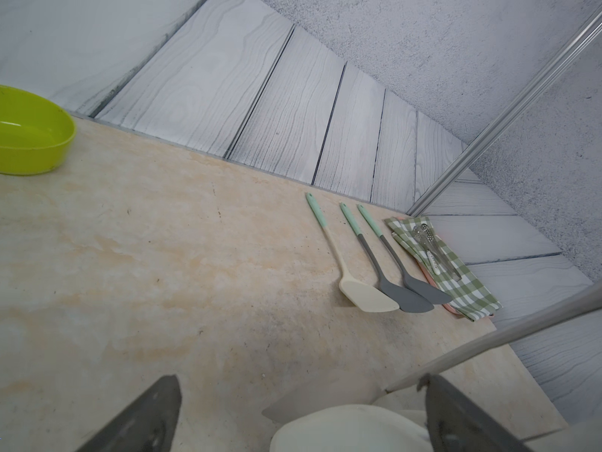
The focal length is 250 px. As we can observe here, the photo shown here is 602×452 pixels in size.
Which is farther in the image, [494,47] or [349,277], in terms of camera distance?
[494,47]

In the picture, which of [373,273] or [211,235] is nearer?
[211,235]

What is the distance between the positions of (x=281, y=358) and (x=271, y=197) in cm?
29.6

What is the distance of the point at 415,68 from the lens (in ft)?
1.908

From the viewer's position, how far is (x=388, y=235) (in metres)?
0.685

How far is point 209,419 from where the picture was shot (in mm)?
221

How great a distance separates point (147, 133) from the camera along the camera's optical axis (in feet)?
1.434

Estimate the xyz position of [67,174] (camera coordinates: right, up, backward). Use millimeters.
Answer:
(-292, 59, -310)

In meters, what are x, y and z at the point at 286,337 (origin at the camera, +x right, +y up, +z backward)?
(-0.019, -0.136, -0.319)

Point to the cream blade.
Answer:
[350, 430]

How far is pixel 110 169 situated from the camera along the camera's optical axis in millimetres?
352

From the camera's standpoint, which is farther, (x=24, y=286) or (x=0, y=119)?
(x=0, y=119)

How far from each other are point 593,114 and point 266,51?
0.753 meters

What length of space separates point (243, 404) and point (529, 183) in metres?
0.839

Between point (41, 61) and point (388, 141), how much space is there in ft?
2.173

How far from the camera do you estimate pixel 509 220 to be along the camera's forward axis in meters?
0.707

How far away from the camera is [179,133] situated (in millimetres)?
462

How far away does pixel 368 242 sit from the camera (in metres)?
0.601
